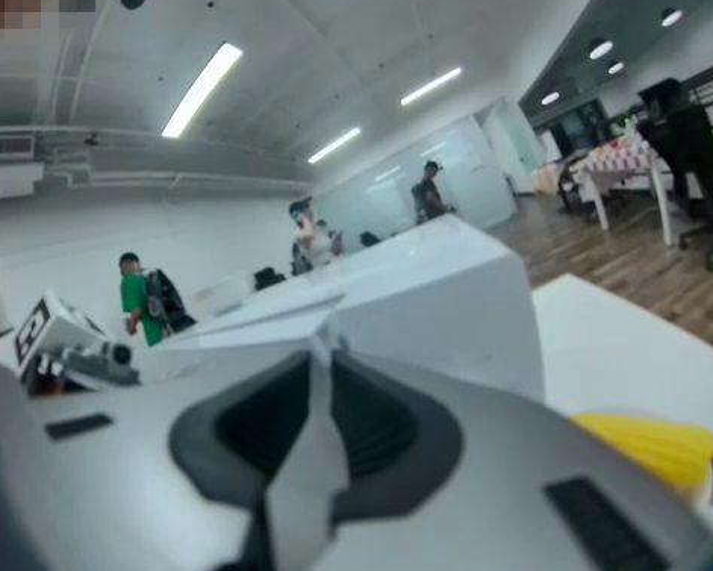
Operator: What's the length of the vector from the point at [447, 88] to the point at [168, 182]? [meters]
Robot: 5.71
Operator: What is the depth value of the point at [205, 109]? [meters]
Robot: 2.37
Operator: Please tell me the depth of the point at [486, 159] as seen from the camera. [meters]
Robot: 4.17
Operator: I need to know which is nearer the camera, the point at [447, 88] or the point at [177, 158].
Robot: point at [177, 158]
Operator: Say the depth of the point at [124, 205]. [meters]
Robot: 1.98
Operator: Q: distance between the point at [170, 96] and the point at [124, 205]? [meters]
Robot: 1.62
